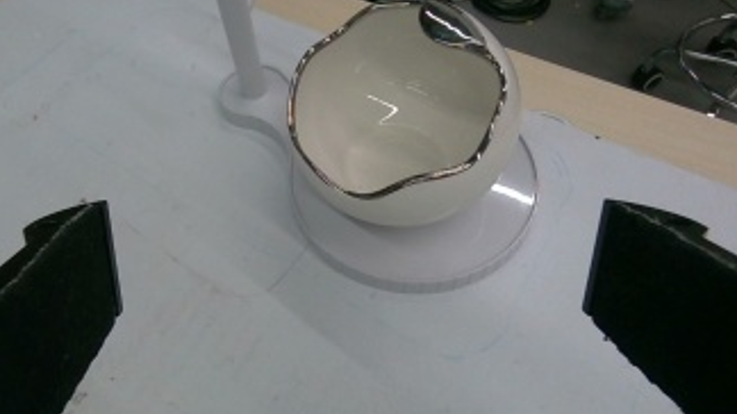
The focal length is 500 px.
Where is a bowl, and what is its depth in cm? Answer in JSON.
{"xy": [403, 96], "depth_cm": 33.9}
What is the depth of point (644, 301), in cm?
8.0
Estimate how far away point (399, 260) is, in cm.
30.1
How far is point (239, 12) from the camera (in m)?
0.33
